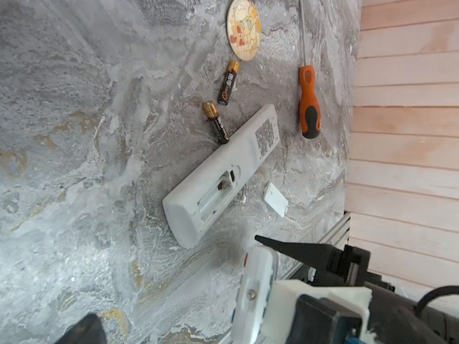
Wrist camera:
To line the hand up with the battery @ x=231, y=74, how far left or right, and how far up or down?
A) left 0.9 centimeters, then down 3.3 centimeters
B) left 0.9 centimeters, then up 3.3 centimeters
B

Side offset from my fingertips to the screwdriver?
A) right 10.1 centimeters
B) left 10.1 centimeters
A

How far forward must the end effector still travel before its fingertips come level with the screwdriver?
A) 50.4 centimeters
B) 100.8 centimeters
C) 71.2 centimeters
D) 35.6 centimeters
D

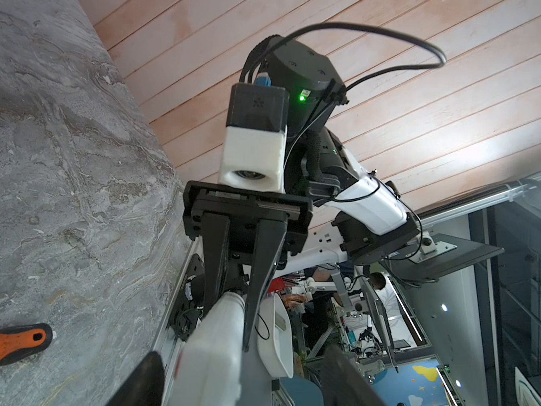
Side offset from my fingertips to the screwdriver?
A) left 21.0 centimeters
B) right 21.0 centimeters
A

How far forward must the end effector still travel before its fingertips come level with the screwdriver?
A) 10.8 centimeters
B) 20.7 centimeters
A

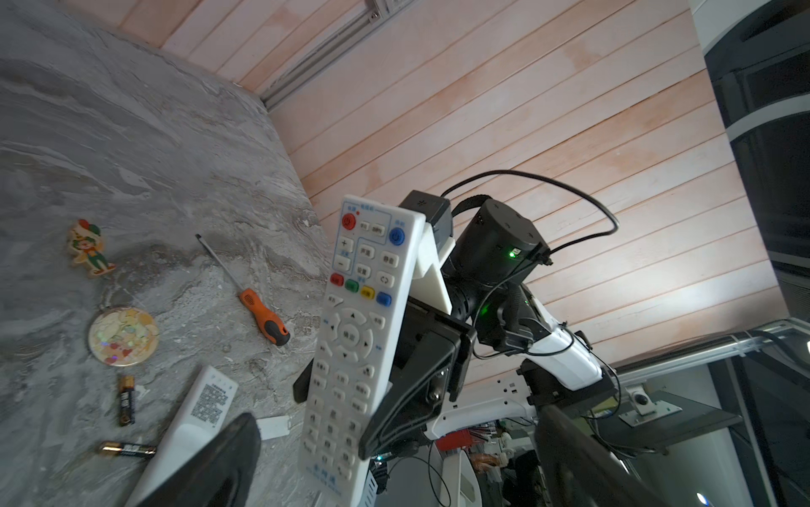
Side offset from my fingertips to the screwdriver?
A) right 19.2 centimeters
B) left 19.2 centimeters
B

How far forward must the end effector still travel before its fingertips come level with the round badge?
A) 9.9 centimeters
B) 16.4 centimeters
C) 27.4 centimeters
B

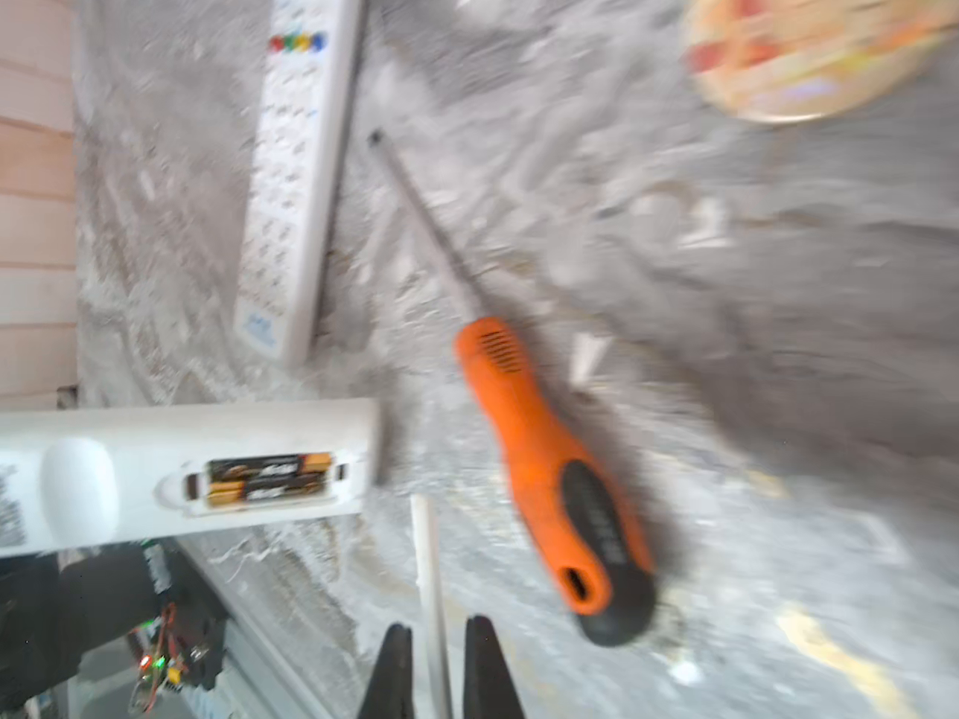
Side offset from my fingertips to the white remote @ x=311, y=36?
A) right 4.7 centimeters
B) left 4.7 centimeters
B

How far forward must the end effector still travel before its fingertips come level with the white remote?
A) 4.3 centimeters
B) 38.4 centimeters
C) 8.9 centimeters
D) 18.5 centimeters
D

